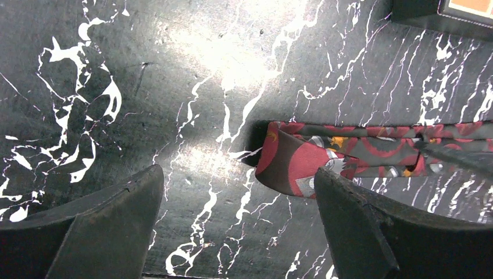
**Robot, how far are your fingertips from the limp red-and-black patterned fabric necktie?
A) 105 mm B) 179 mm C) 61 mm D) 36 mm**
B) 179 mm

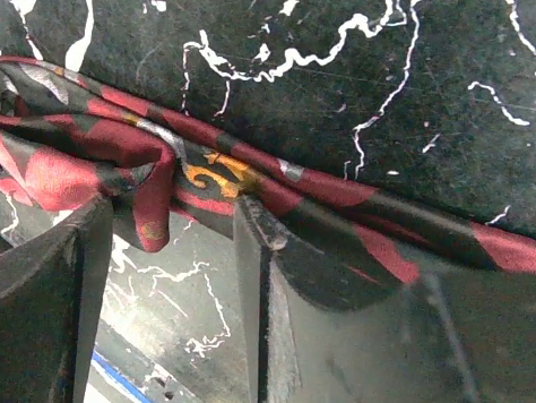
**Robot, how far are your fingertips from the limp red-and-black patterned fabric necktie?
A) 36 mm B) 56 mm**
A) 36 mm

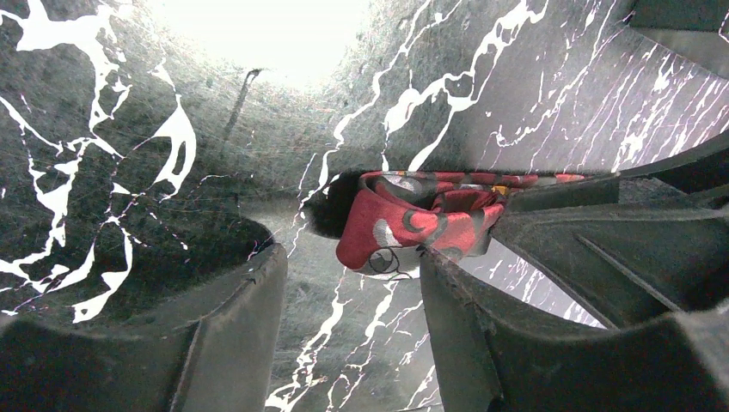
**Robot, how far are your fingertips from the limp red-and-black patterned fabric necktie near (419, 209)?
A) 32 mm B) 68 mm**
A) 32 mm

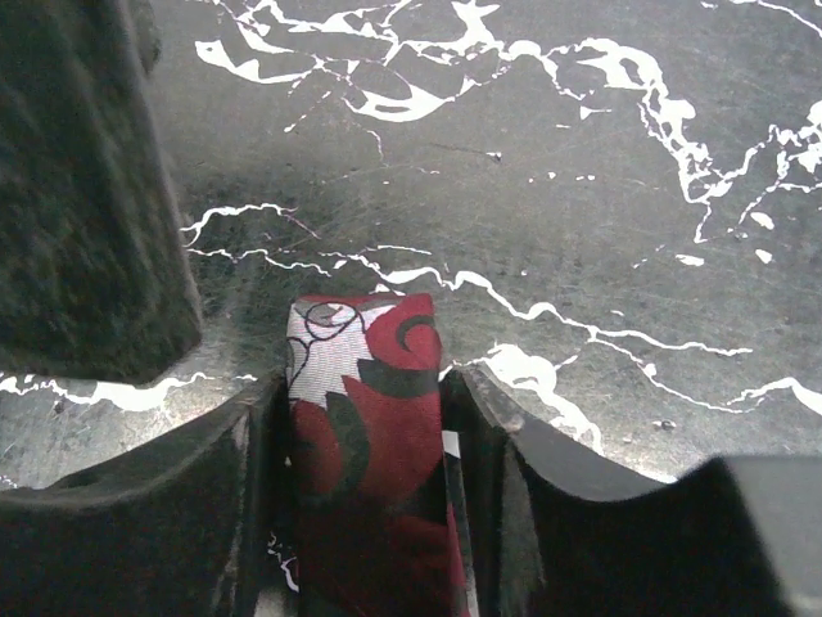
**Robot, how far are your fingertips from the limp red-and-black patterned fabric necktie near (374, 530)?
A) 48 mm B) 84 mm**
A) 48 mm

